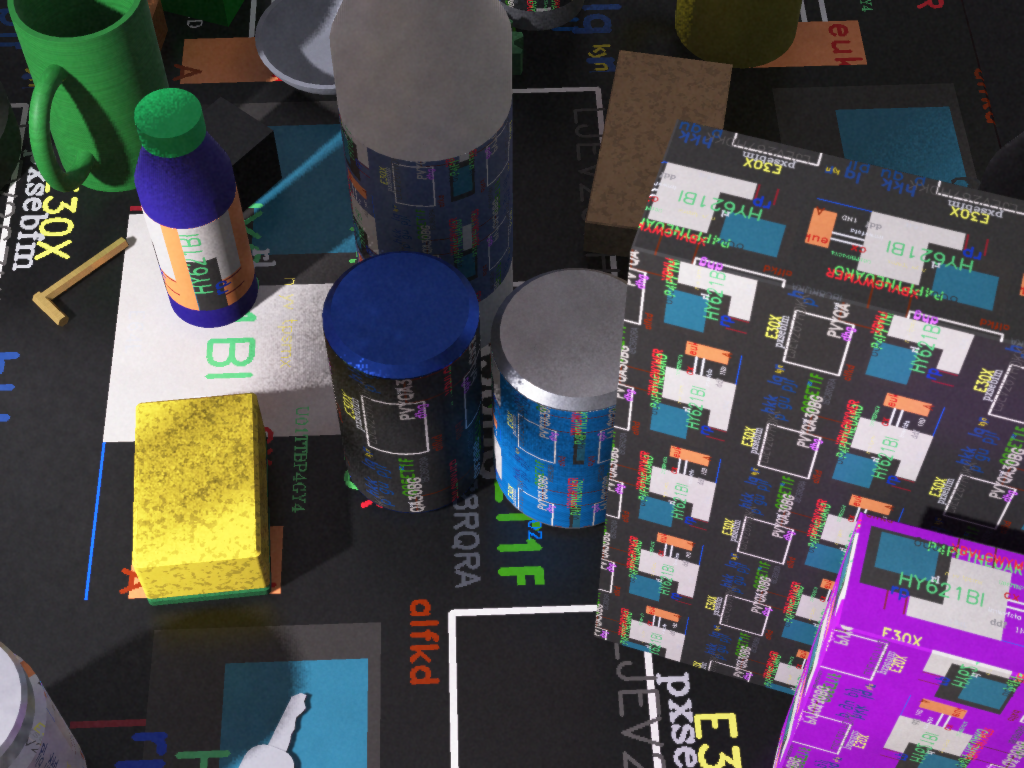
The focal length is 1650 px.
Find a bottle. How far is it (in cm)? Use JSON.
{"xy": [193, 211], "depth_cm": 75.7}
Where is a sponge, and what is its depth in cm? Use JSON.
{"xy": [201, 499], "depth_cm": 73.3}
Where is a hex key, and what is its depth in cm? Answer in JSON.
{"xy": [73, 279], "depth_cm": 84.4}
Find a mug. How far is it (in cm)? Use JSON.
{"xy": [87, 86], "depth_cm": 81.5}
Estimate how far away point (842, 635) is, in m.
0.531
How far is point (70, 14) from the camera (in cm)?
85.4
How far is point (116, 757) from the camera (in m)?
0.709
